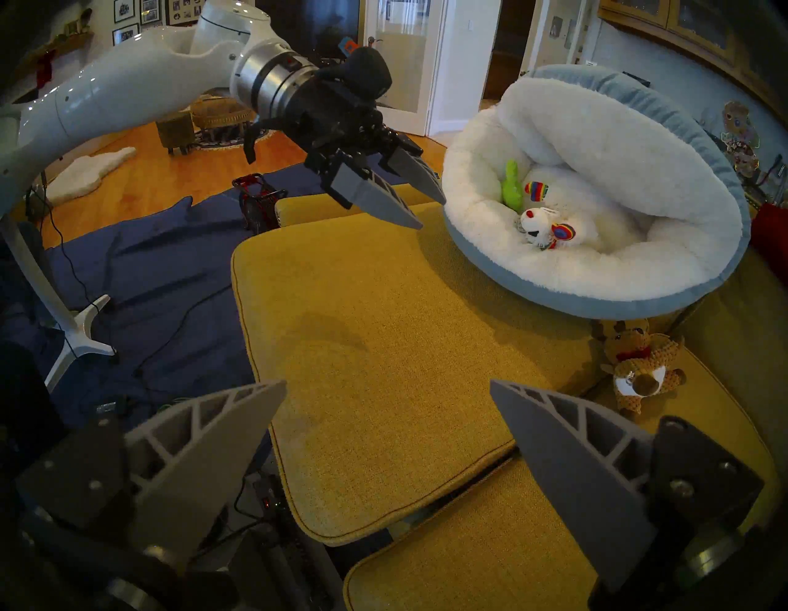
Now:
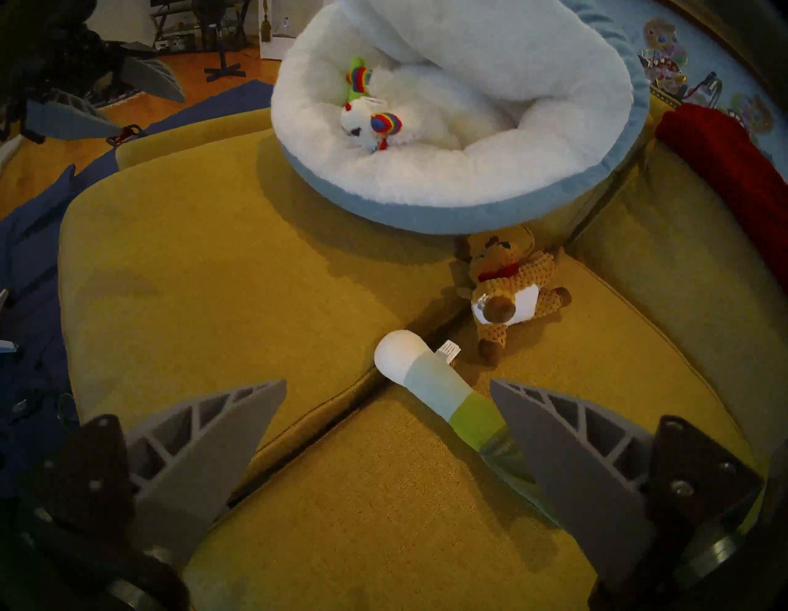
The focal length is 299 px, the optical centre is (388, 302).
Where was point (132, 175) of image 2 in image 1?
[310, 232]
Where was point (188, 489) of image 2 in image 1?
on the gripper
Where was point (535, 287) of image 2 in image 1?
[663, 368]
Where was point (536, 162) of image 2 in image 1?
[675, 272]
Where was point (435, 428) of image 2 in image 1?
hidden
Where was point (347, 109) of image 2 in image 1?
[530, 215]
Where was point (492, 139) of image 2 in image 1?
[637, 247]
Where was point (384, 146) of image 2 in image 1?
[554, 245]
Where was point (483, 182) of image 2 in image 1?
[637, 284]
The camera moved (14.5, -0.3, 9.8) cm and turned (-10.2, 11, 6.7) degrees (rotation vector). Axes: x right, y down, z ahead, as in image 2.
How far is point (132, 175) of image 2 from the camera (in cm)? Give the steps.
Same point in image 1: (310, 232)
Lens distortion: too large to triangulate
Depth by eye ≈ 43.4 cm
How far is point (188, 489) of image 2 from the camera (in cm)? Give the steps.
Same point in image 1: it moves with the camera, so can't triangulate
Depth by eye ≈ 6.2 cm
